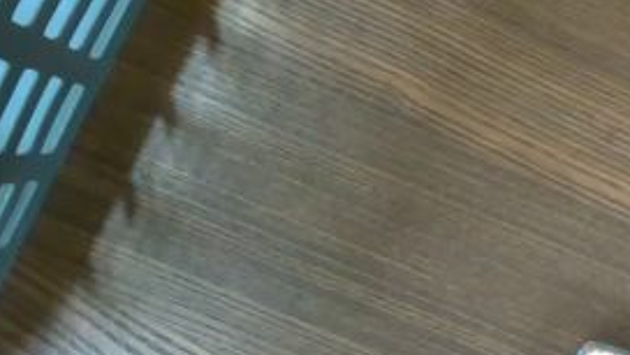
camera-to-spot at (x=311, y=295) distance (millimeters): 302
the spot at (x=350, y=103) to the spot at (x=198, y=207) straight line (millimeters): 75
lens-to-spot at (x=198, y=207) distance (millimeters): 308
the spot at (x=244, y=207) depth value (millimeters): 306
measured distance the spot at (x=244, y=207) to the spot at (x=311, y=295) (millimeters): 44
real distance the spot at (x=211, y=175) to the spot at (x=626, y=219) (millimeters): 166
